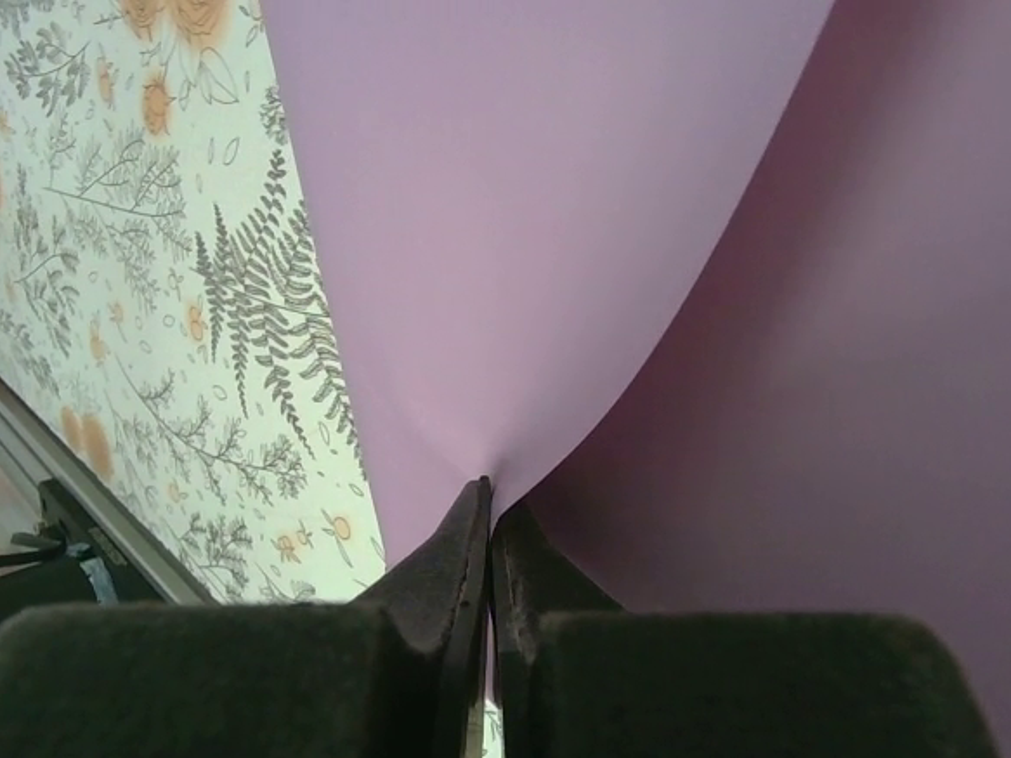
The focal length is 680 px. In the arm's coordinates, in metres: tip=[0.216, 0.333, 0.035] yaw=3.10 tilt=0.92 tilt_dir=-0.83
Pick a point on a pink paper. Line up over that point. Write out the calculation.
Pink paper: at (524, 169)
Where the gripper would land: (550, 477)
Error right in the image ≈ -0.006 m
Error up in the image ≈ 0.070 m
Image right, in the arm's axes = (cos(yaw), sin(yaw)) = (cos(3.10), sin(3.10)) = (-0.999, 0.042)
Image up, in the arm's axes = (-sin(yaw), cos(yaw)) = (-0.042, -0.999)
Move = error right × image right + error up × image up = -0.006 × (-0.999, 0.042) + 0.070 × (-0.042, -0.999) = (0.003, -0.070) m
New position = tip + move = (0.216, 0.333) + (0.003, -0.070) = (0.219, 0.263) m
Length of the move = √(0.003² + (-0.070)²) = 0.070 m
Lined up before moving (within 0.02 m)? 0.070 ≥ 0.02, so no
